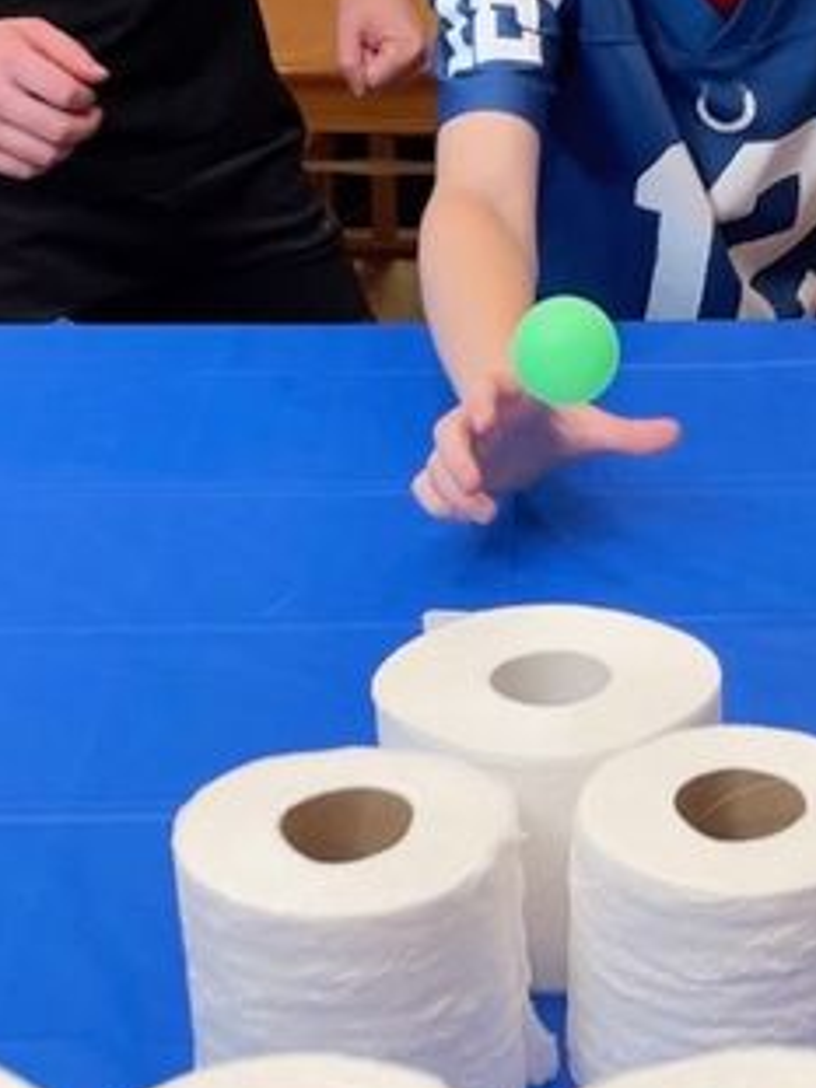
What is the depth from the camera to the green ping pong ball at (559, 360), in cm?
121.4
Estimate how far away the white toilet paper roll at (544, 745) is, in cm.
95.2
